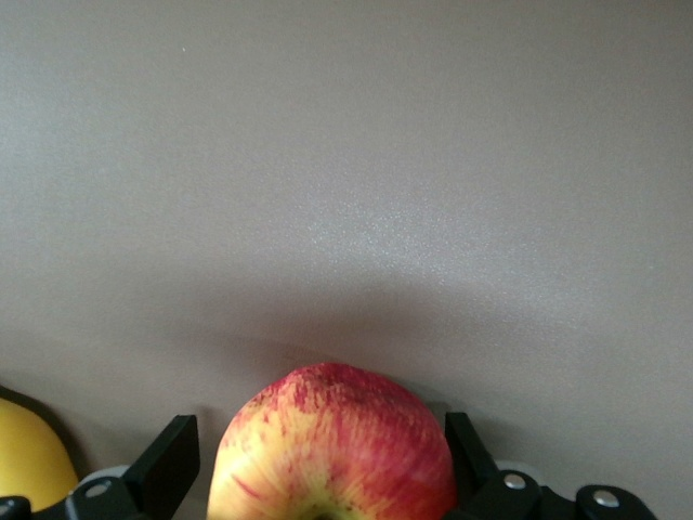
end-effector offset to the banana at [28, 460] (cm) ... left: 9.7, down: 0.2, back: 2.5
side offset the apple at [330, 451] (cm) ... right: 0.6
